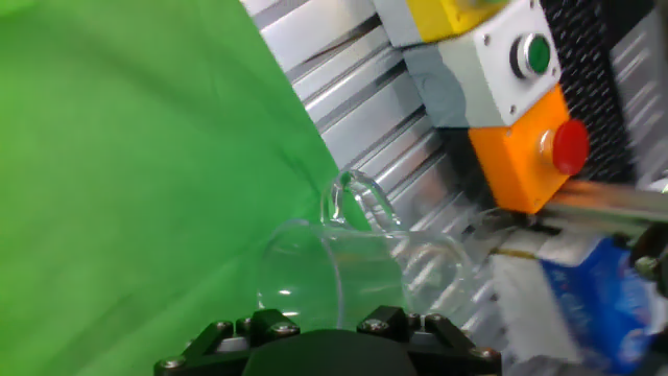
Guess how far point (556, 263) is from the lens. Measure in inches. Around 15.4 in.
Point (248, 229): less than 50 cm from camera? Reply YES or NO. YES.
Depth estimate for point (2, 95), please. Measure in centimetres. Around 22.4 cm.
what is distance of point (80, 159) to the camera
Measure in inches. Around 9.7 in.
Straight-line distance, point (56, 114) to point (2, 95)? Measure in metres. Around 0.024 m.
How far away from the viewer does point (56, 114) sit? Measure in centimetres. Around 23.8 cm.
